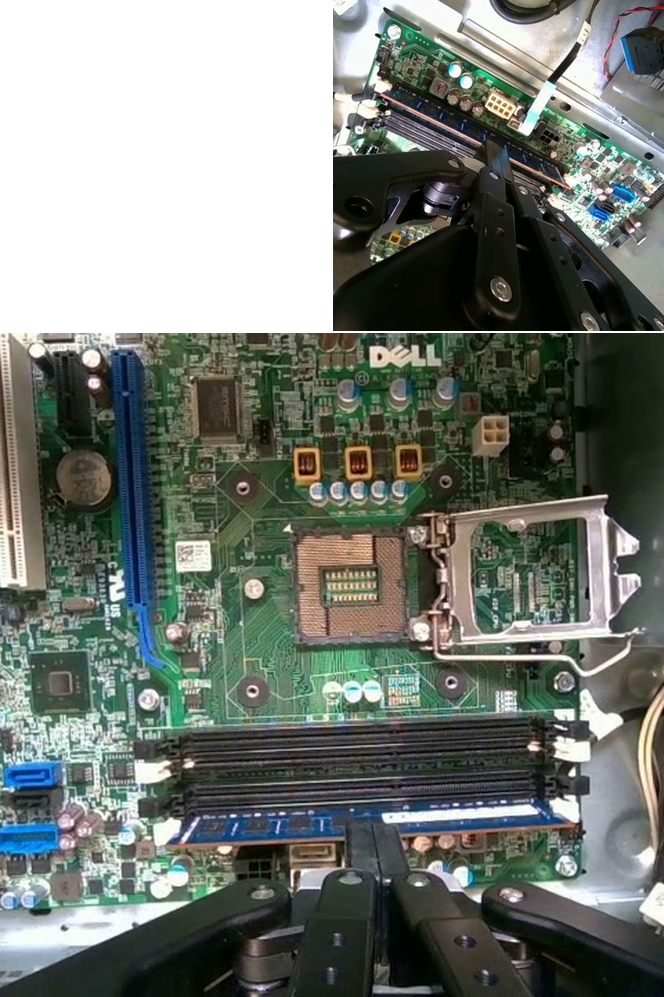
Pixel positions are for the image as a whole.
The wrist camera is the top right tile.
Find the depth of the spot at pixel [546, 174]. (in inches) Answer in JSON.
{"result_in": 7.2}
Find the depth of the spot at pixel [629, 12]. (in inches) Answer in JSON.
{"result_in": 5.8}
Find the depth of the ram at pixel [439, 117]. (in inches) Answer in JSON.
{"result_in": 6.4}
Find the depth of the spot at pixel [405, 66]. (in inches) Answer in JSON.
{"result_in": 6.8}
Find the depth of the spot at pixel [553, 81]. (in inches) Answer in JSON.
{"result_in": 6.9}
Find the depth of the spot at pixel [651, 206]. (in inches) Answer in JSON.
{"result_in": 9.2}
